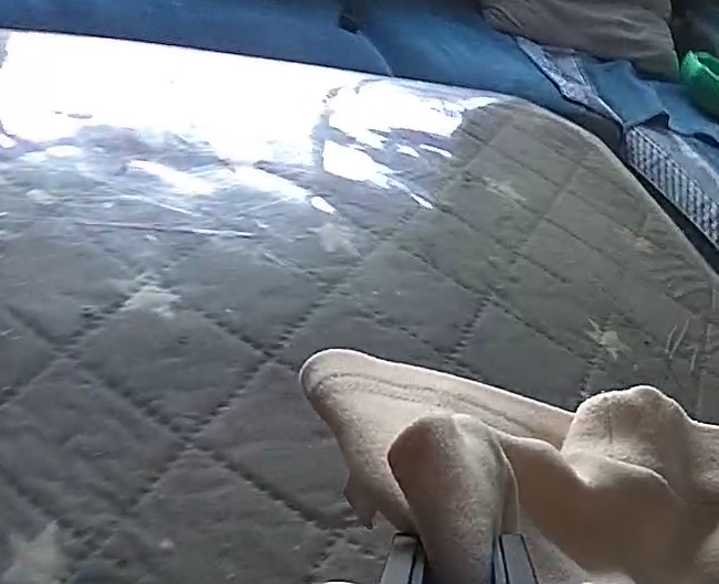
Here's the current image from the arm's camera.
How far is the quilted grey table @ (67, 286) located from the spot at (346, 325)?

Approx. 10.9 cm.

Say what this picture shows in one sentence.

A gripper is at a crumpled beige cloth on a shiny grey surface with a quilted, star-dotted pattern.

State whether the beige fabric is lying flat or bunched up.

Bunched up

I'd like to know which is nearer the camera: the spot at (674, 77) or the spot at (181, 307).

The spot at (181, 307).

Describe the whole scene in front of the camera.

A beige piece of fabric lies bunched up at the lower right, by the dark tips of a gripper. Beneath it is a grey surface with a quilted diamond pattern and pale stars, with bright light glaring off its far side. Blue fabric and other soft items are visible beyond the edge, along with something bright green.

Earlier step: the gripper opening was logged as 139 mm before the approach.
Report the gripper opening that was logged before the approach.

The logged gripper opening was 139 mm.

